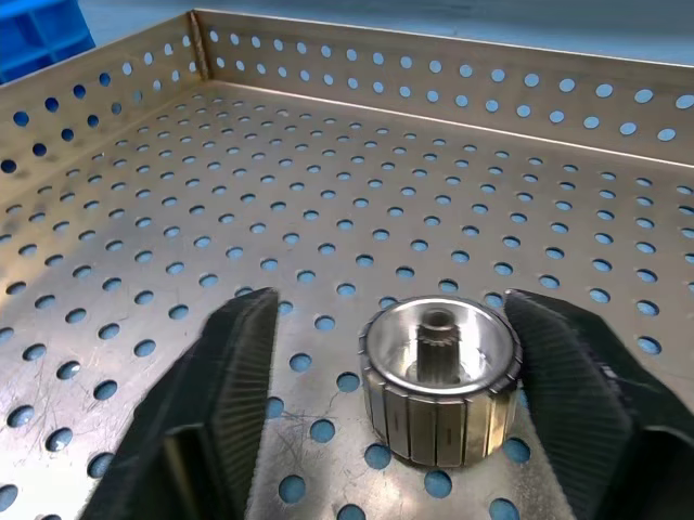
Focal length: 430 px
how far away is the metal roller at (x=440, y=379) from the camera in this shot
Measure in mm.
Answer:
That's 93 mm.
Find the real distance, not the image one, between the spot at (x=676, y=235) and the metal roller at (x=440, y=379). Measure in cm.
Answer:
~12.0 cm
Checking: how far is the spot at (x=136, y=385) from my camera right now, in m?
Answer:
0.120 m from the camera.
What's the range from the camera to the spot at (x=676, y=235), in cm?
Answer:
The spot at (x=676, y=235) sits about 15.1 cm away.
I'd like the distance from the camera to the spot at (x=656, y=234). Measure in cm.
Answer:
Close to 15.2 cm.
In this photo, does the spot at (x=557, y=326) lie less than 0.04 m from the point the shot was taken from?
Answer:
No
